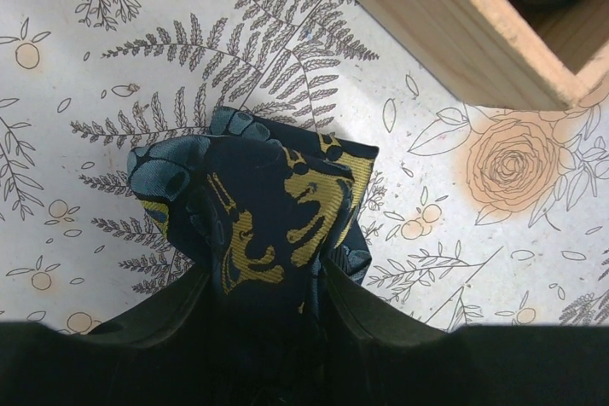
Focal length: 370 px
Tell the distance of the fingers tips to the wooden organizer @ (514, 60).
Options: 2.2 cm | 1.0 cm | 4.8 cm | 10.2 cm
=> 10.2 cm
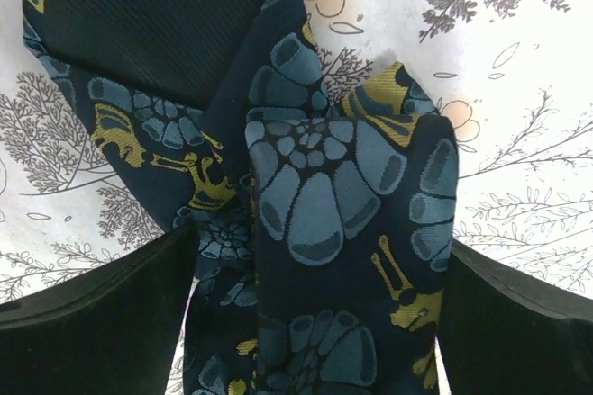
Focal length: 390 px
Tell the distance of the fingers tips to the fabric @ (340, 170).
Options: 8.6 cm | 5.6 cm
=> 5.6 cm
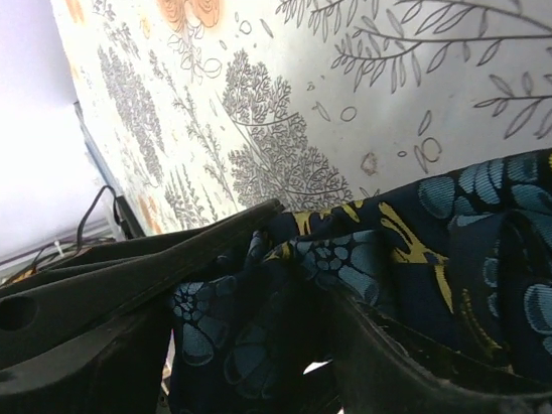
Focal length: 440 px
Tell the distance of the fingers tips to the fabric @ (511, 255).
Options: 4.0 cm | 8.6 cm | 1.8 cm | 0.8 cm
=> 8.6 cm
